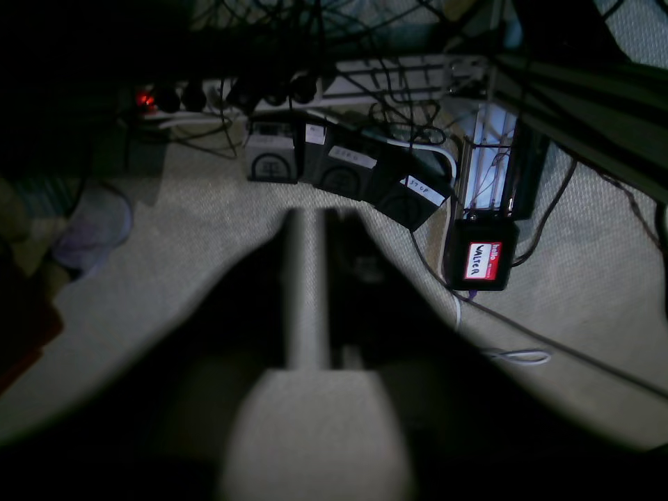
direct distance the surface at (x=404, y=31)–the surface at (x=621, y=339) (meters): 0.840
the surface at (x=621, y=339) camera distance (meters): 0.887
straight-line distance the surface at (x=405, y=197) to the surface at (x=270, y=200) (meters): 0.245
